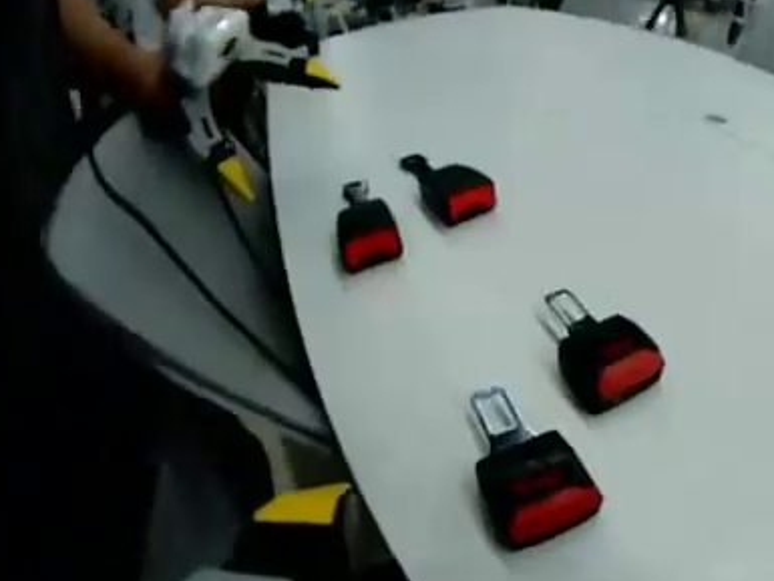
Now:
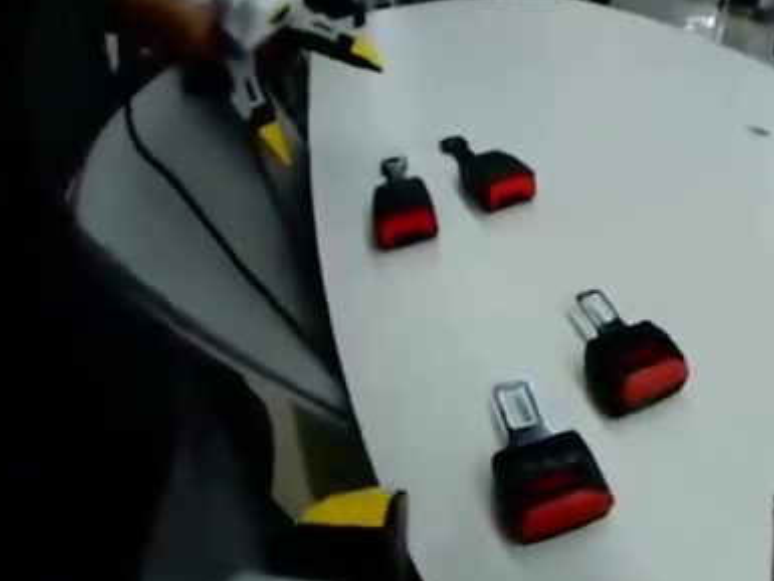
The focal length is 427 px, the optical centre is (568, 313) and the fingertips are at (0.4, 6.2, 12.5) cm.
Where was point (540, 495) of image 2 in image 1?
[527, 499]
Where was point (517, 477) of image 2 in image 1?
[502, 482]
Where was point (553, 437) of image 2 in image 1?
[535, 439]
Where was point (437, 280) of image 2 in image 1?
[405, 296]
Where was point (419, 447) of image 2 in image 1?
[401, 462]
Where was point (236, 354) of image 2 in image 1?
[221, 391]
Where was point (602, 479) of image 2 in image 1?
[588, 477]
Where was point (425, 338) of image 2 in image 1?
[398, 354]
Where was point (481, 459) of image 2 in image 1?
[464, 468]
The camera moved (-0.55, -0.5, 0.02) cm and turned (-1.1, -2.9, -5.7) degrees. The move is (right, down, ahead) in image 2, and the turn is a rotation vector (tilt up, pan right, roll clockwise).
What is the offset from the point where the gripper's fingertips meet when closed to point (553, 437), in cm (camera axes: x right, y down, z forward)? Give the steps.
Match in image 1: (535, 439)
Lens distortion: small
With the camera's turn undone = (535, 439) rotated by (1.1, 2.9, 5.7) degrees = (545, 427)
Parallax in y = 427 − 437 = -10 px
Pixels from centre = 427 − 313 = 114 px
Depth = (focal length × move down − pixels from centre × move ahead) / parallax = (427 × (-0.5) − 114 × 0.02) / (-10) = (-213.5 − 2.28) / (-10) = -215.78 / (-10) = 21.6 cm
Right of the camera ≈ -0.8 cm
Down from the camera ≈ 6.5 cm
From the fingertips = (right, down, depth) − fingertips = (-0.8, 6.5, 21.6) − (0.4, 6.2, 12.5) = (-1.2, 0.3, 9.1) cm
Between the fingers? no
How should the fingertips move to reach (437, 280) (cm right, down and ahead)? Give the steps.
Match in image 1: (405, 296)
Lens distortion: small
With the camera's turn undone = (405, 296) rotated by (1.1, 2.9, 5.7) degrees = (432, 273)
Parallax in y = 273 − 280 = -7 px, too small to triangulate
Depth ≈ 30.1 cm
Right of the camera ≈ -9.6 cm
Down from the camera ≈ -2.4 cm
From the fingertips = (right, down, depth) − fingertips = (-9.6, -2.4, 30.1) − (0.4, 6.2, 12.5) = (-10.0, -8.6, 17.6) cm
Between the fingers? no
